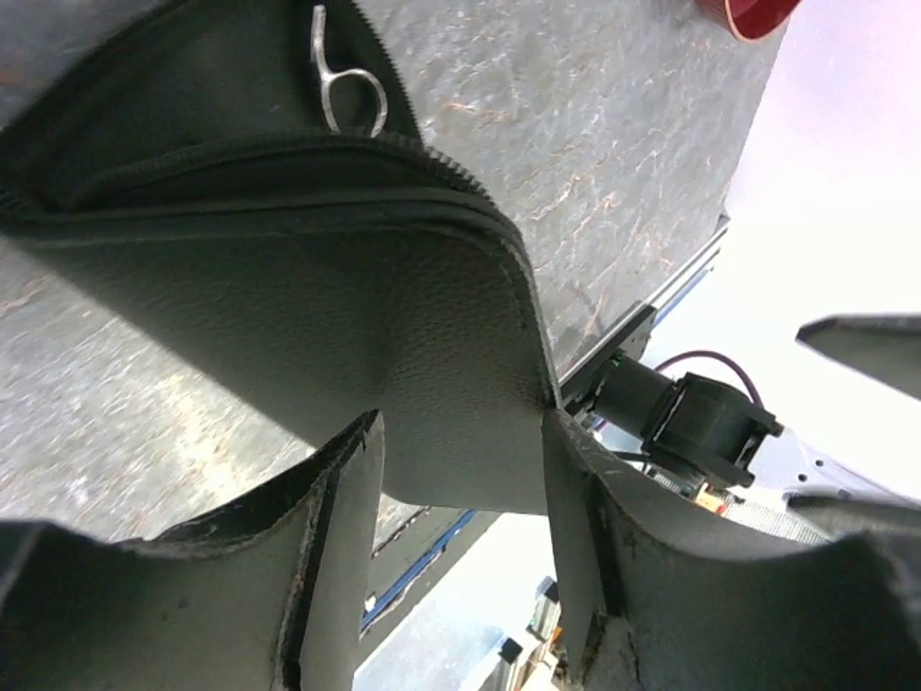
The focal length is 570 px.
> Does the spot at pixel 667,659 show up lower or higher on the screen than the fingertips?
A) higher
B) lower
B) lower
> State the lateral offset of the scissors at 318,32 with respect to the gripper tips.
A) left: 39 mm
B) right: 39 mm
A) left: 39 mm
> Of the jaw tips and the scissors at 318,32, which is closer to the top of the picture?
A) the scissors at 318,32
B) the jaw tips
A) the scissors at 318,32
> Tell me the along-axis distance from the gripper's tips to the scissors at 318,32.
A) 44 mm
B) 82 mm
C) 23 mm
B) 82 mm
